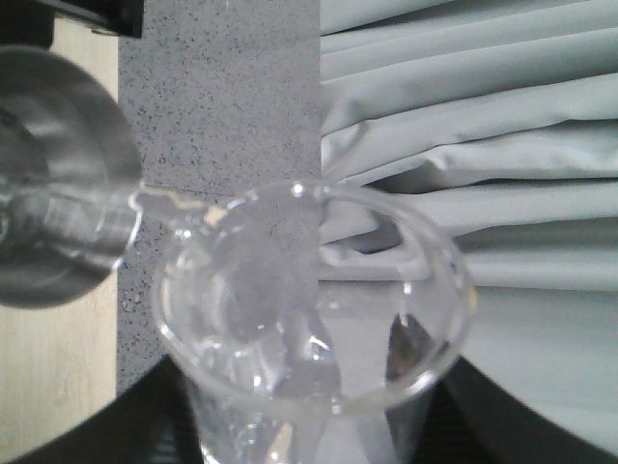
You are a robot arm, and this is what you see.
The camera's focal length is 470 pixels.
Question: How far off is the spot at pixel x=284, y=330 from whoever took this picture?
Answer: It's roughly 103 millimetres from the lens.

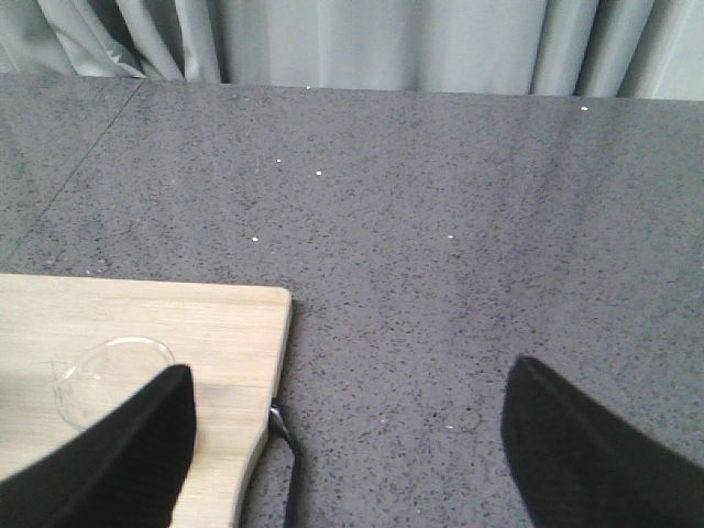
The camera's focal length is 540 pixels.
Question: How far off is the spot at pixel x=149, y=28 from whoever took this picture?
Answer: It's roughly 564 millimetres from the lens.

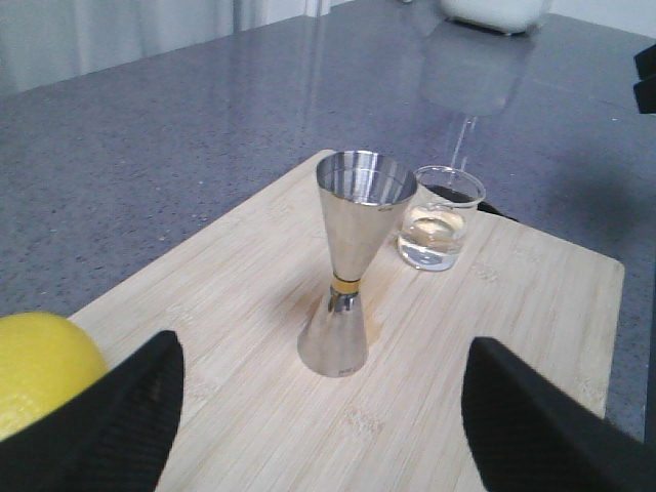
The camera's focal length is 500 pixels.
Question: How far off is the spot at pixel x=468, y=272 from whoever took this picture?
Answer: It's roughly 364 millimetres from the lens.

